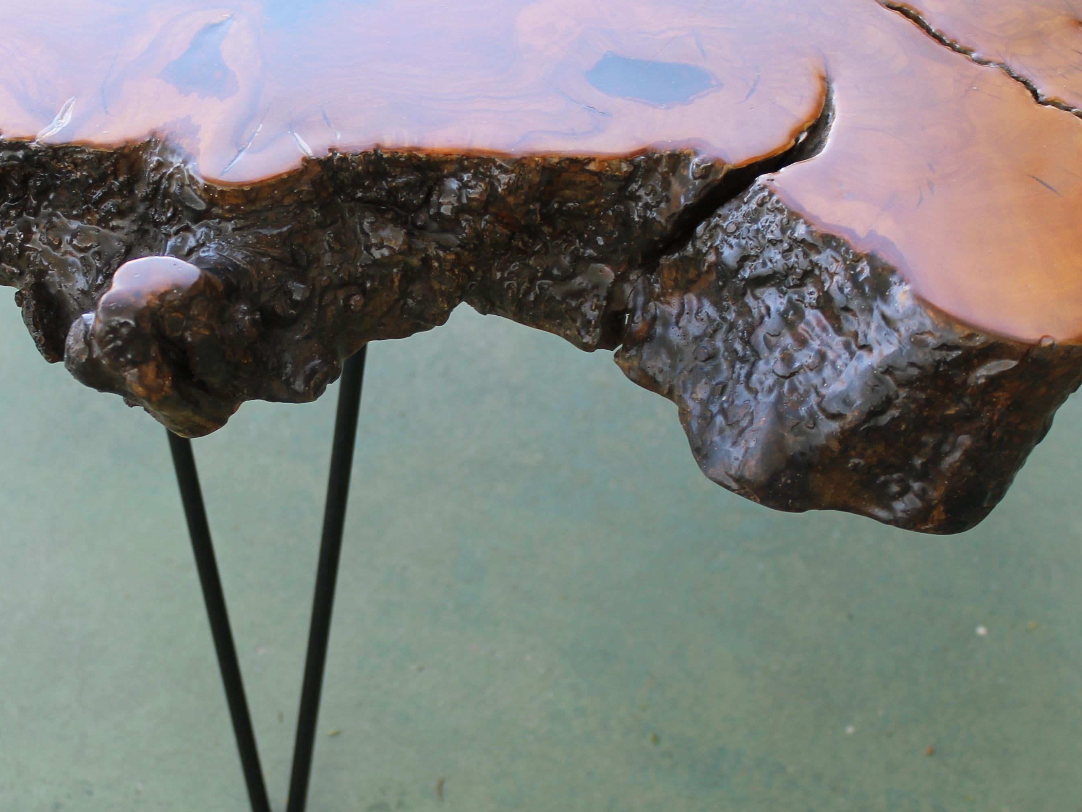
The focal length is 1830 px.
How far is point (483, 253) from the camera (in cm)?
76.3
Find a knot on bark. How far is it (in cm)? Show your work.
Position in the image: (167, 343)
Endpoints: (83, 314), (241, 369)
Span in pixels = √((241 − 83)² + (369 − 314)²) = 167 px
Actual span ≈ 6.5 cm
Depth = focal length × actual span ÷ span in pixels = 1830 × 6.5 ÷ 167 = 71.2 cm
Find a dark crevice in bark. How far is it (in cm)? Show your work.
Position in the image: (753, 174)
Endpoints: (661, 255), (831, 113)
Span in pixels = √((831 − 661)² + (255 − 113)²) = 222 px
Actual span ≈ 8.9 cm
Depth = focal length × actual span ÷ span in pixels = 1830 × 8.9 ÷ 222 = 73.4 cm
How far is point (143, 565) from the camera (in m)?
1.268
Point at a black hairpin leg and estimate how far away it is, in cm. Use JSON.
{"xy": [317, 610], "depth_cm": 103.5}
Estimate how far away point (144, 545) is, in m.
1.284
